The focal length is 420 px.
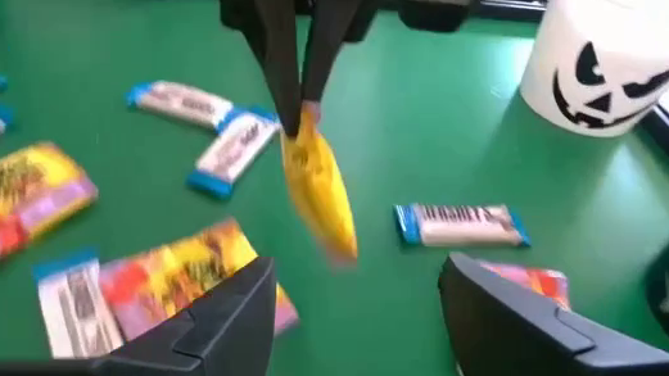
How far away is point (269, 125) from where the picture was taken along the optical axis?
1.085 feet

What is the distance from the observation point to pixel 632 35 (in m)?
0.323

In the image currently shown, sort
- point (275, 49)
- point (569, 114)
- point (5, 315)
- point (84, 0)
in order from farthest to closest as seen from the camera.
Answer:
point (84, 0) → point (569, 114) → point (5, 315) → point (275, 49)

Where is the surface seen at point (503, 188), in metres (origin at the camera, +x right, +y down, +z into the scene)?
(0.133, 0.000, 0.330)

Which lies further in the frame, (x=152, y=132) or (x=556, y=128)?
(x=556, y=128)

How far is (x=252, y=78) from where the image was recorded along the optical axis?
0.389 meters

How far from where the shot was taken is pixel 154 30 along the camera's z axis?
1.400 ft

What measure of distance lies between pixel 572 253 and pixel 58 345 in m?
0.318

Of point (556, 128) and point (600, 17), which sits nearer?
point (600, 17)

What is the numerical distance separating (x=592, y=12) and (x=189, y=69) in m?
0.342

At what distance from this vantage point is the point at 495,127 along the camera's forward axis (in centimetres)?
38.5

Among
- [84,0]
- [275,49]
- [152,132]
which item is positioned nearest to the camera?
[275,49]

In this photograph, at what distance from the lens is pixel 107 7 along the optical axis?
450 millimetres

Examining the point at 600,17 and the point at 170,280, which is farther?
the point at 600,17

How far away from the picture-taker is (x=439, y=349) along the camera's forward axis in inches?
9.09

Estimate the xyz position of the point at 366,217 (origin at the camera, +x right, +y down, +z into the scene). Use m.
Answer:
(0.022, 0.021, 0.291)

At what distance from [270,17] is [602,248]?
0.915 ft

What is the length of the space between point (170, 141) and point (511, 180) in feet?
0.888

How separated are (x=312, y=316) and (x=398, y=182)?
0.424ft

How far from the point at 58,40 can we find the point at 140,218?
250 mm

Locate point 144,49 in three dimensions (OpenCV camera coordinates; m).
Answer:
(-0.185, -0.134, 0.400)

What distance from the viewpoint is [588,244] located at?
0.301m

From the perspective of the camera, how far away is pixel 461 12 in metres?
0.222
